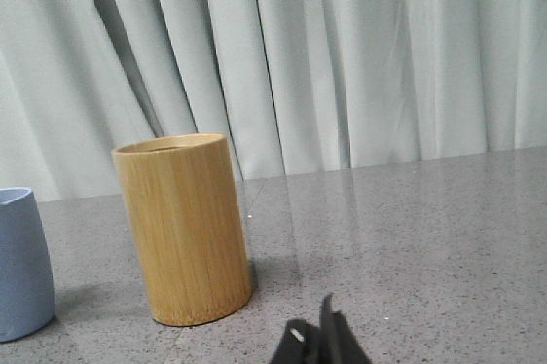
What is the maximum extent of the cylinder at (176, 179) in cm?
~14.9 centimetres
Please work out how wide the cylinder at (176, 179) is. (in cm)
~7.7 centimetres
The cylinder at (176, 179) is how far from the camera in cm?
~32.0 centimetres
